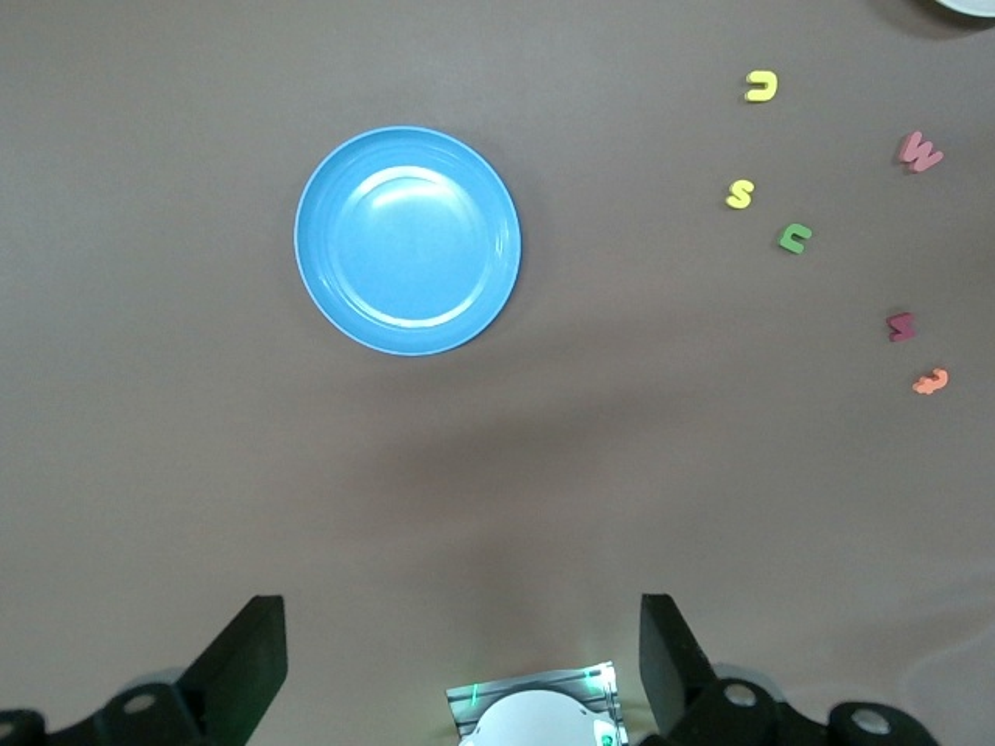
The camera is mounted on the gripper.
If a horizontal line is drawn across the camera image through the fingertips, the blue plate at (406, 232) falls above it.
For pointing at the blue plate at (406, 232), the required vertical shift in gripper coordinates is up.
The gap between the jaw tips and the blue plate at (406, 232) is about 17.0 inches.
